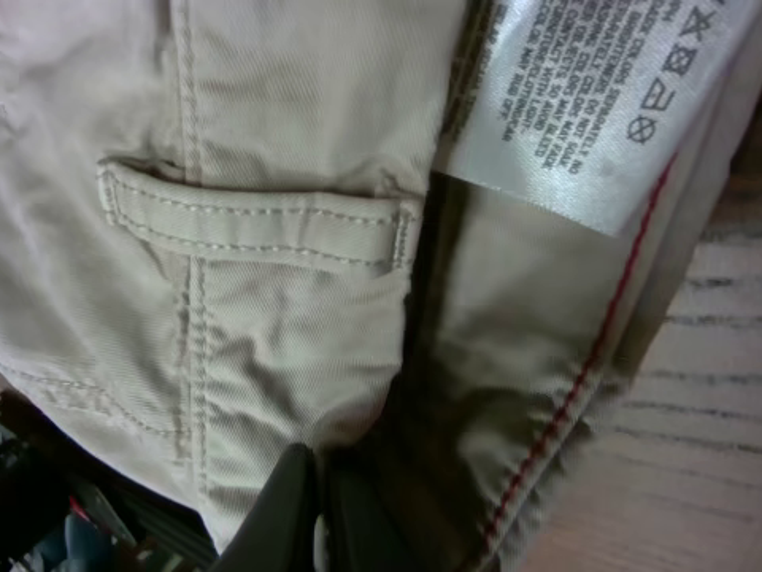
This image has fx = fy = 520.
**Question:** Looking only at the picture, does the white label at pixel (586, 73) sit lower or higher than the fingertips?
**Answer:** higher

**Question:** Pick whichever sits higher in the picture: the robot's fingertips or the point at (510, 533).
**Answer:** the robot's fingertips

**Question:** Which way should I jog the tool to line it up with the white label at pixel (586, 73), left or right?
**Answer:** right

